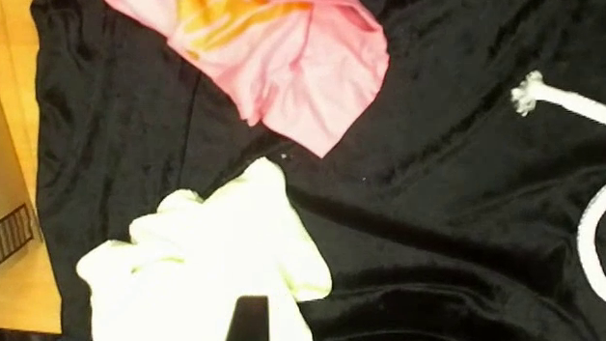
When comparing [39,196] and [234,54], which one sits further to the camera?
[39,196]

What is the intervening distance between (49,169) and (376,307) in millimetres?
338

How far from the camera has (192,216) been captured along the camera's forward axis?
2.147ft

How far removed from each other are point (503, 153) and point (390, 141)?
3.81 inches

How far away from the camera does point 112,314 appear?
2.273ft

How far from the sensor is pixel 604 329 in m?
0.63

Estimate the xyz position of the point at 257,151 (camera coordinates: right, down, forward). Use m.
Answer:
(-0.041, -0.017, 0.646)

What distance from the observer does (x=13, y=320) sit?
760 mm

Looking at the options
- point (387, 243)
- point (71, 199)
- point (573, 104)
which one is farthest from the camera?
point (71, 199)

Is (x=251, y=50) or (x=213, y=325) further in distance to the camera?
(x=213, y=325)

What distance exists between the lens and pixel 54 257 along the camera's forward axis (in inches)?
28.22

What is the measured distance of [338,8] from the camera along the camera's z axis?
579 mm

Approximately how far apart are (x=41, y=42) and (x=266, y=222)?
256 mm

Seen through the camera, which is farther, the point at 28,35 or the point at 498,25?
the point at 28,35

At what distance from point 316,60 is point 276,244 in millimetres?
171

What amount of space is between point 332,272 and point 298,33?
0.739 ft

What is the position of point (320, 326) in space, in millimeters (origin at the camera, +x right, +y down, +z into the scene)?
(17, 151, 679)

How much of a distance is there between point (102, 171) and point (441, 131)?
12.57 inches

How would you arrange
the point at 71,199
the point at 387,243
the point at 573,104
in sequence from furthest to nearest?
1. the point at 71,199
2. the point at 387,243
3. the point at 573,104

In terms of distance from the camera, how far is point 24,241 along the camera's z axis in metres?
0.70

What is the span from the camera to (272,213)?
643 mm

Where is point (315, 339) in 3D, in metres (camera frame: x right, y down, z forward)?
(0.012, 0.165, 0.679)

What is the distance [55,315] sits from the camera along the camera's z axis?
0.74 meters
